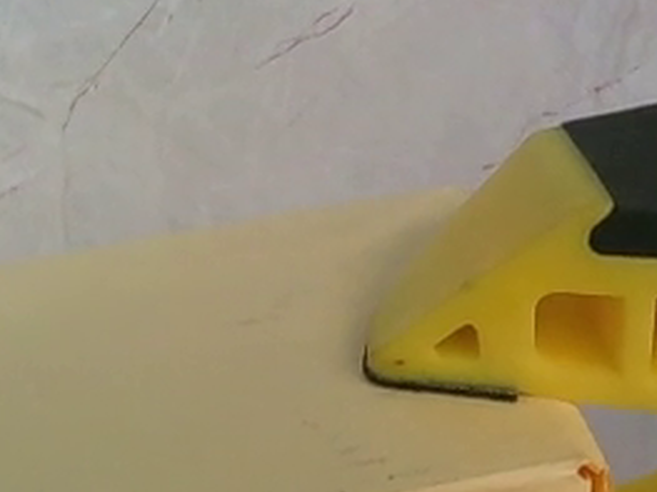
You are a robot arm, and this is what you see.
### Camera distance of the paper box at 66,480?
0.115 m.

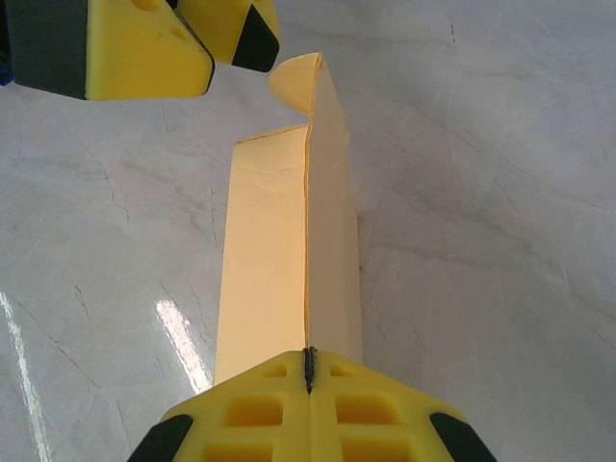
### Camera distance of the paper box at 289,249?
0.142 m.

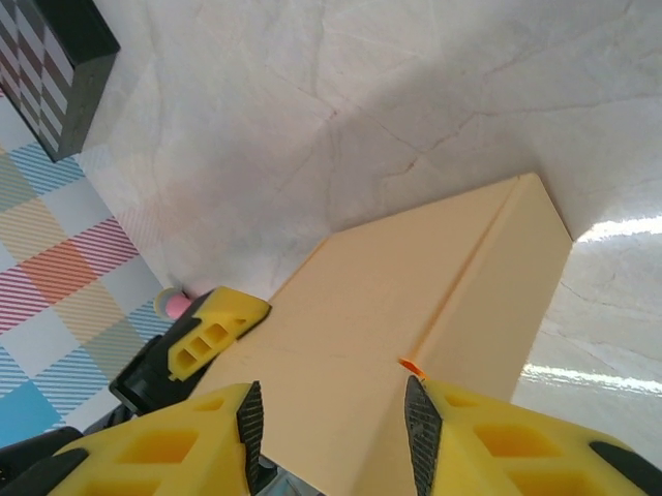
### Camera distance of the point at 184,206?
0.466 m.

